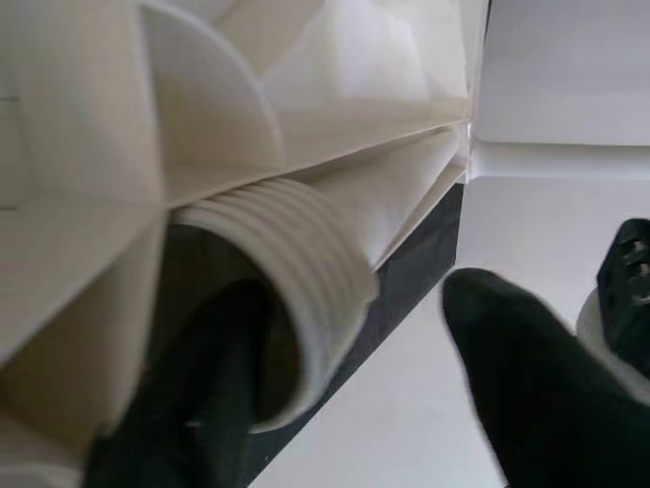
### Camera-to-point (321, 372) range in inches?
3

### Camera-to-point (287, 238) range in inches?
3

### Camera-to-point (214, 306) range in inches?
3

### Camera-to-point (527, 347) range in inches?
3

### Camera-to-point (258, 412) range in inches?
3

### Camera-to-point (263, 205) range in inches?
3

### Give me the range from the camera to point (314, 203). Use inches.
4

